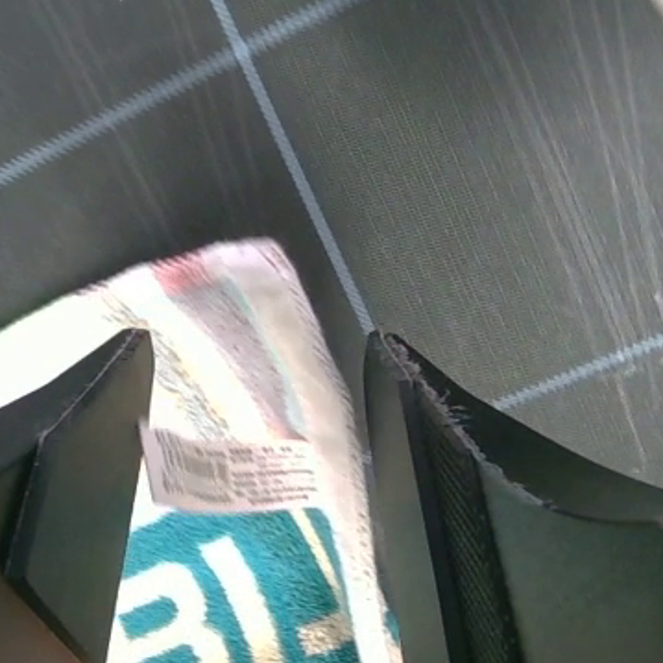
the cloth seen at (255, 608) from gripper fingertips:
0.090 meters
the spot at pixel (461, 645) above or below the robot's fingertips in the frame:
below
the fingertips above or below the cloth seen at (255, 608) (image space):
above
